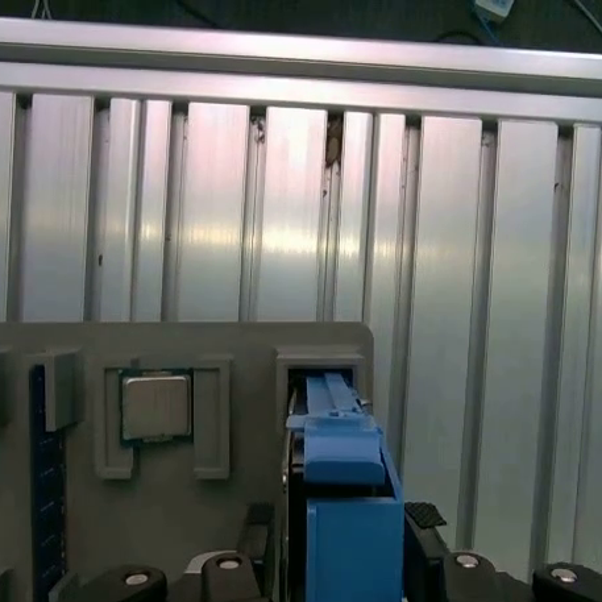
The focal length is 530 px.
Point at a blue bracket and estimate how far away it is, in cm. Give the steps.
Position in the image: (355, 532)
Opposite edges: (306, 502), (401, 493)
Size in pixels = sqrt((401 - 306)^2 + (502 - 493)^2) = 95 px
Actual size: about 2.1 cm
Distance = focal length * actual size / size in pixels = 530 * 2.1 / 95 = 11.7 cm
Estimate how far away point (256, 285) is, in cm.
27.1
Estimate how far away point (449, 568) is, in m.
0.107
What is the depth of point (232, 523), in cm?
26.2
